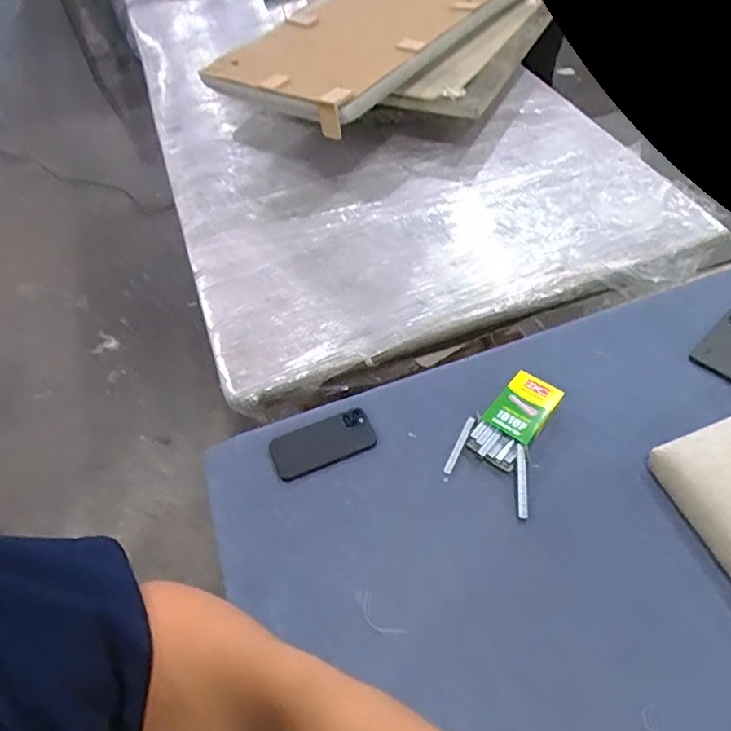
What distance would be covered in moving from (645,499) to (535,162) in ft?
2.68

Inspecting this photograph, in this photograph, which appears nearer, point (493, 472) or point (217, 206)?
point (493, 472)

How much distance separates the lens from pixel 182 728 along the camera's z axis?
0.27 metres

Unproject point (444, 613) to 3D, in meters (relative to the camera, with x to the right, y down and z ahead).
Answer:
(0.095, 0.296, 0.661)

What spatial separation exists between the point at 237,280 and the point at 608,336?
2.265 feet

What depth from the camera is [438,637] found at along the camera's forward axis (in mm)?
649

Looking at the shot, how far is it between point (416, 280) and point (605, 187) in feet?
1.56

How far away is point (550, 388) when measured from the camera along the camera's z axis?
2.669 ft

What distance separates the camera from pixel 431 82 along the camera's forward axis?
1.22m

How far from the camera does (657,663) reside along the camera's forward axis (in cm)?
59.4

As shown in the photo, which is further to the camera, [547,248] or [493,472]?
[547,248]

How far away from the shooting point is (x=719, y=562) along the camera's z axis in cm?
63.9

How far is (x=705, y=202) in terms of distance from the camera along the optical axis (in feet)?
3.64

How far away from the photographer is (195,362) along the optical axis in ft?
6.21

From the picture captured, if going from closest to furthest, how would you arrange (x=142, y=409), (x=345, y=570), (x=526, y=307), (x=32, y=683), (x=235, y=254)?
(x=32, y=683), (x=345, y=570), (x=526, y=307), (x=235, y=254), (x=142, y=409)

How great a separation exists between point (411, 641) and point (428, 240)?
2.410ft

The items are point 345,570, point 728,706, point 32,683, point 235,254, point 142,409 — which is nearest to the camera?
point 32,683

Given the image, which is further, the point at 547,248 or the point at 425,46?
the point at 425,46

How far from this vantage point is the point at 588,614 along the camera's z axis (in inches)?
24.97

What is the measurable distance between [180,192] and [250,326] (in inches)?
18.12

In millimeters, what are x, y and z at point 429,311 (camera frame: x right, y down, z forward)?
(115, -96, 1004)

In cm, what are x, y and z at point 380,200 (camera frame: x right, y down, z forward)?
(3.3, -35.3, 120.0)

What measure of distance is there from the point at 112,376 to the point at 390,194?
1.26 m
